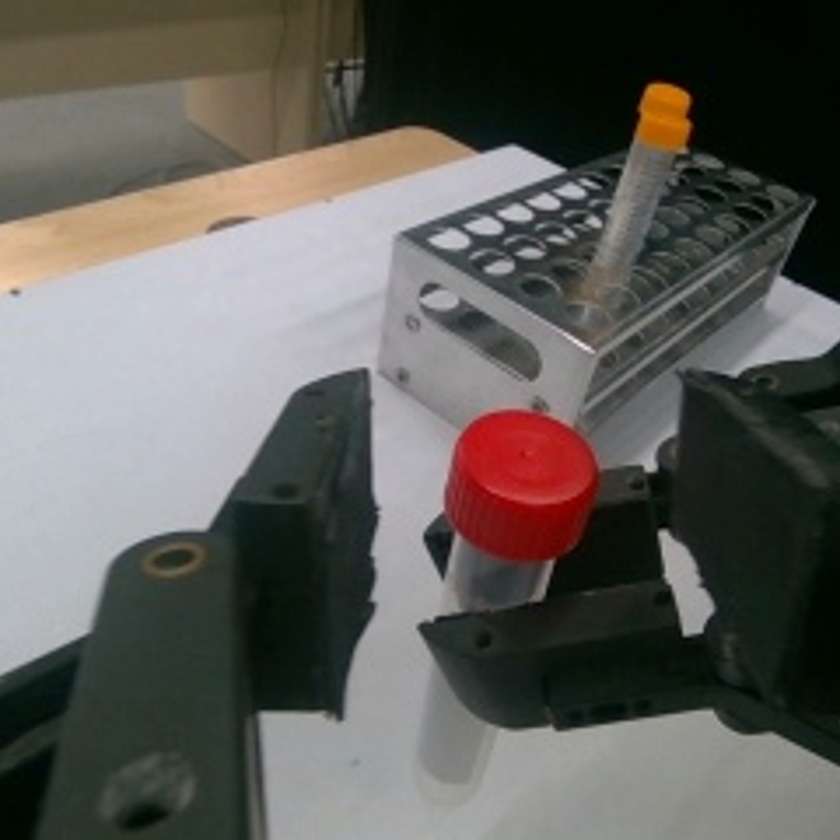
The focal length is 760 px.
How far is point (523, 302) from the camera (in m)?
0.29
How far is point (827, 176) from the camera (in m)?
0.94
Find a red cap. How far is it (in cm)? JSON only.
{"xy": [523, 477], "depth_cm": 10.5}
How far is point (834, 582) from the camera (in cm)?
7.4
